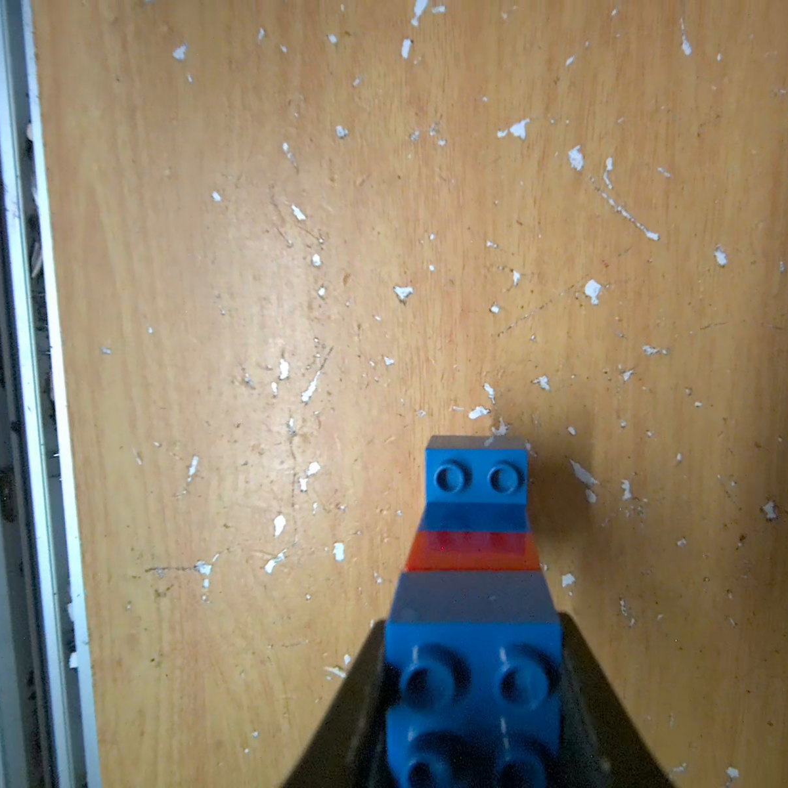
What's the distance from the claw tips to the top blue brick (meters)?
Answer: 0.045 meters
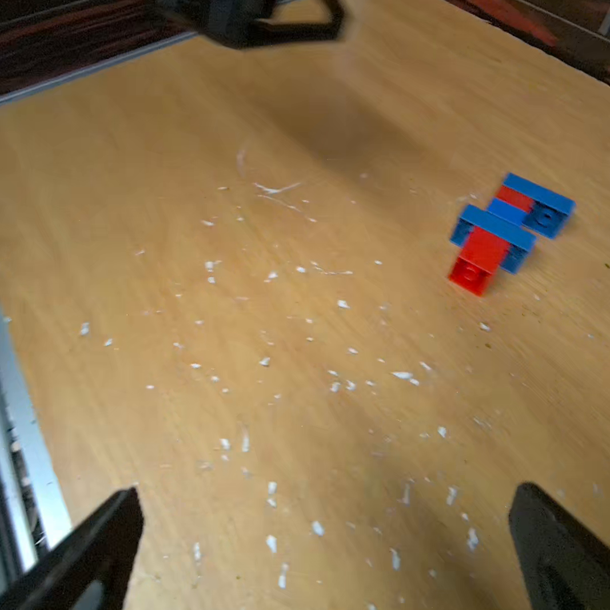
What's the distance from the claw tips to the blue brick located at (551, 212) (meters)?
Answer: 0.348 meters
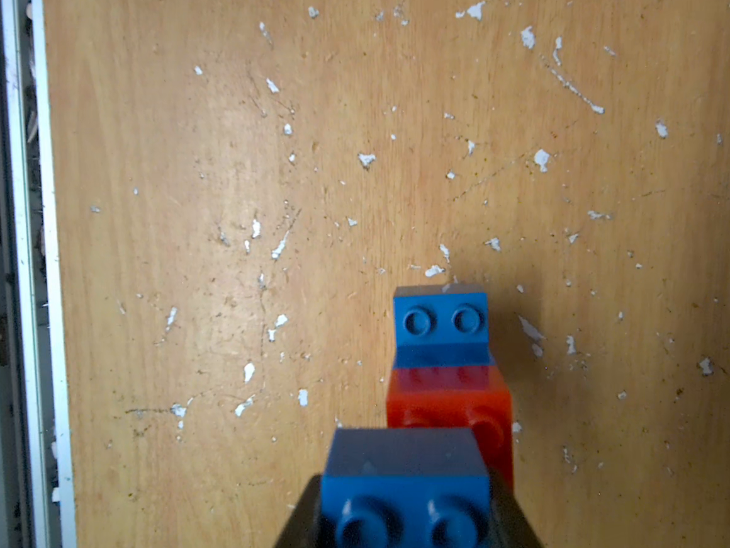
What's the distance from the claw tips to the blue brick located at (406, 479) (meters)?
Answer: 0.024 meters
